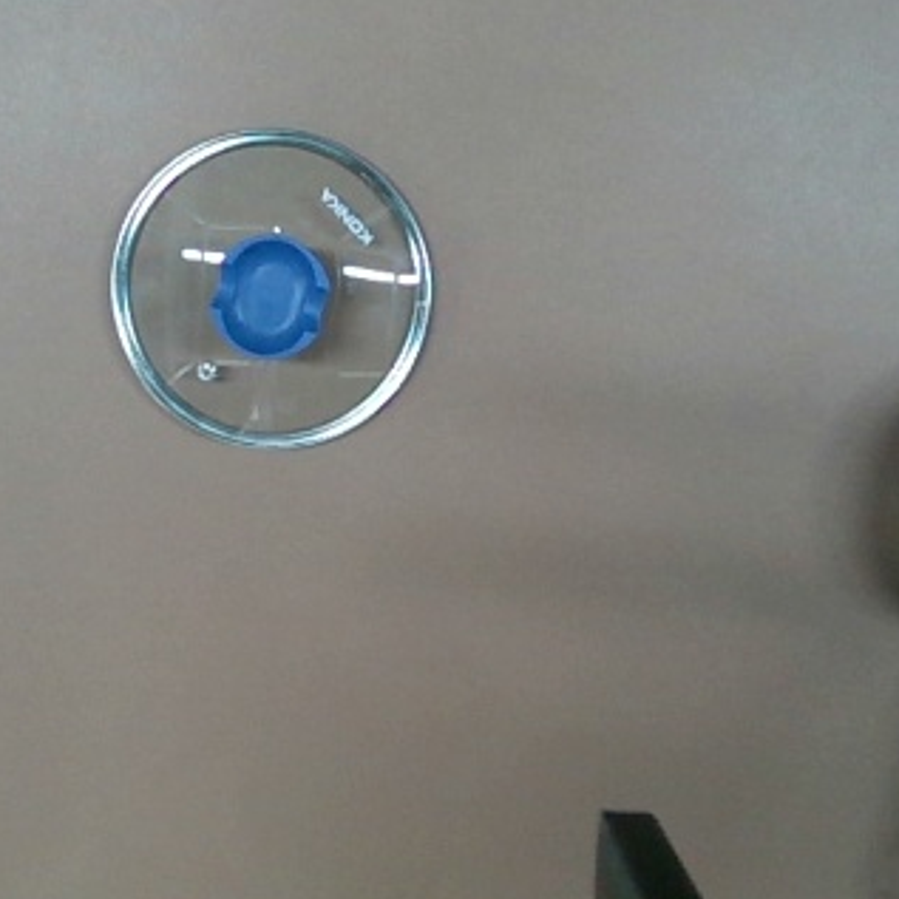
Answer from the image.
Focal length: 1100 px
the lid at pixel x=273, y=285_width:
0.173 meters
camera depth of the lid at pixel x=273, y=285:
0.540 meters
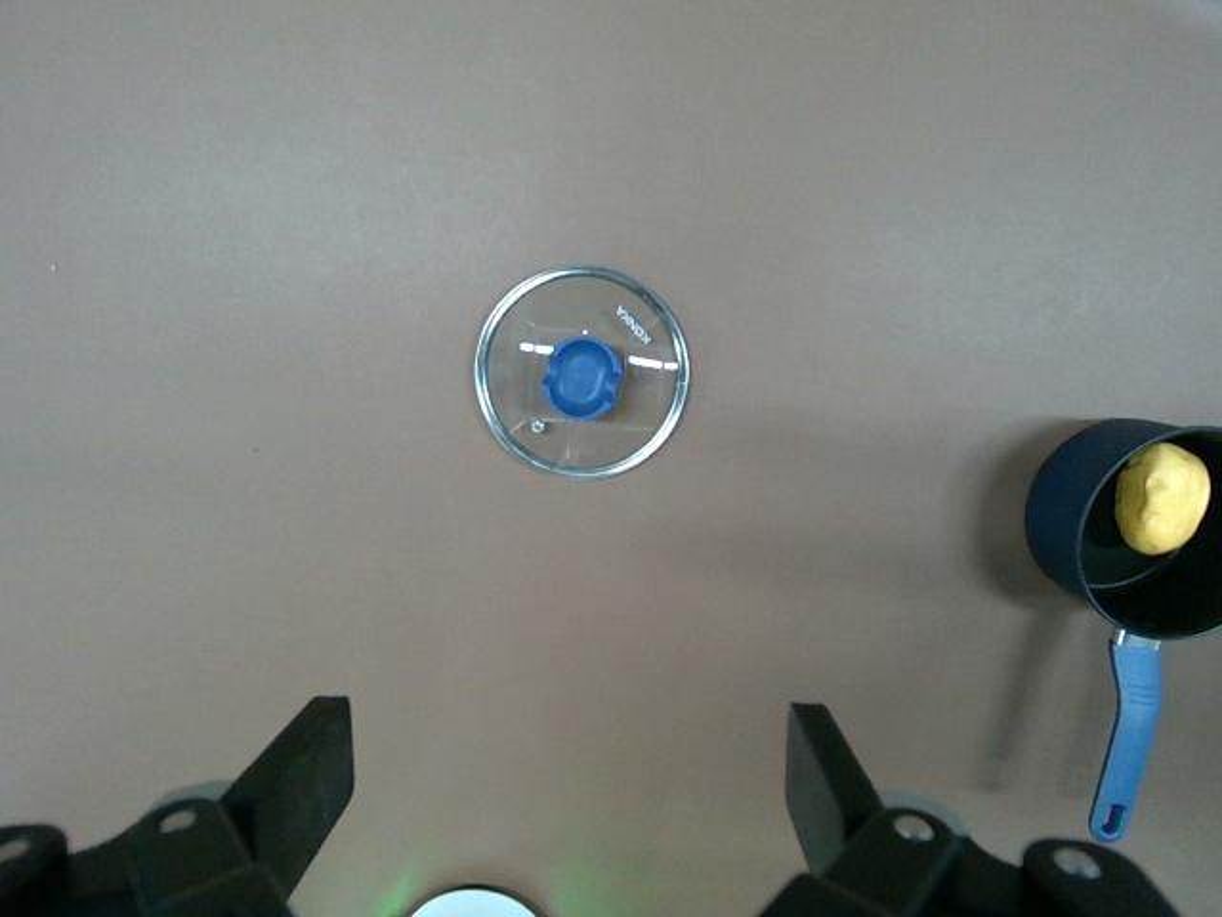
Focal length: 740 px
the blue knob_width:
0.055 meters
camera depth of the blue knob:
0.544 meters
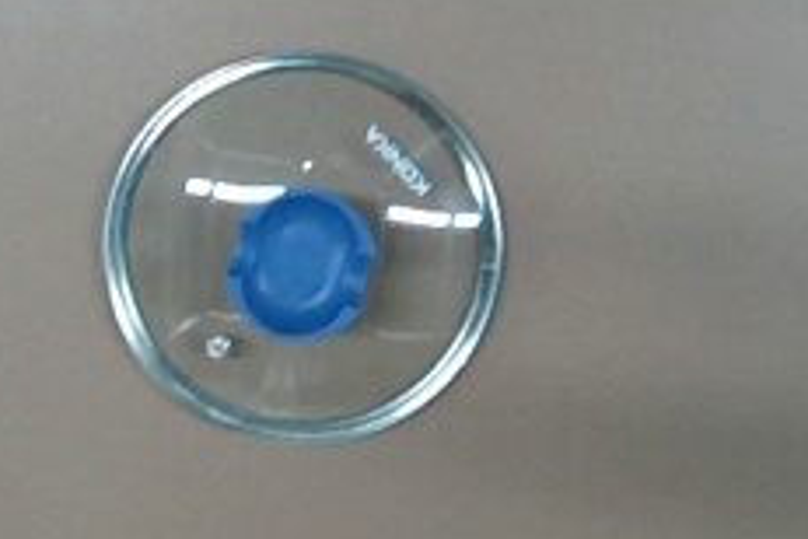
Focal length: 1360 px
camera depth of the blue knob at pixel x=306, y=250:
0.531 meters
